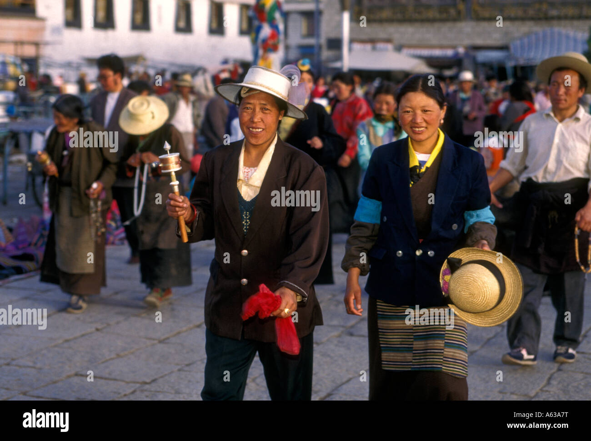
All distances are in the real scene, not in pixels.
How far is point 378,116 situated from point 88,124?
2482mm

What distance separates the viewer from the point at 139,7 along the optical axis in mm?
38875

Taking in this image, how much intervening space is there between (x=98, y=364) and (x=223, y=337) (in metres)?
2.14

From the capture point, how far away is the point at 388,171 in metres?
3.52

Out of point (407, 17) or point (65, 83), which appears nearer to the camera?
point (65, 83)

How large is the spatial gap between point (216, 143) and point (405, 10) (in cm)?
3790

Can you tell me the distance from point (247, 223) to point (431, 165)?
2.85 feet

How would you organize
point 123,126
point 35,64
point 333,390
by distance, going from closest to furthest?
point 333,390 → point 123,126 → point 35,64

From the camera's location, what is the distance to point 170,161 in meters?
3.01

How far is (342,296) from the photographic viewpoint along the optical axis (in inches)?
279

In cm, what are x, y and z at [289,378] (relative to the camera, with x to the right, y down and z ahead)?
(-3, 67, 335)

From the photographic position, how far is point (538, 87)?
23547 mm

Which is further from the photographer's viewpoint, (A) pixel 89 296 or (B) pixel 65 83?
(B) pixel 65 83

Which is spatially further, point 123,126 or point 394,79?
point 394,79

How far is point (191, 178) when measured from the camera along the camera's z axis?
10.3 metres

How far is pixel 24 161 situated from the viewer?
1677cm

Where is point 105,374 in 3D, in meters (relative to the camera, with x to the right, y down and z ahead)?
(-1.21, 0.97, 4.98)

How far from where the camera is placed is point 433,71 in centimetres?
4391

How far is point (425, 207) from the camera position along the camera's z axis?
11.4 ft

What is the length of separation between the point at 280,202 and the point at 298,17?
48.3 meters

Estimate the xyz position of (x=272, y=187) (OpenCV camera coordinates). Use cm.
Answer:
(-9, -14, 330)

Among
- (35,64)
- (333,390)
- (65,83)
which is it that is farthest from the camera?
(35,64)

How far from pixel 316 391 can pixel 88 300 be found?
9.66ft
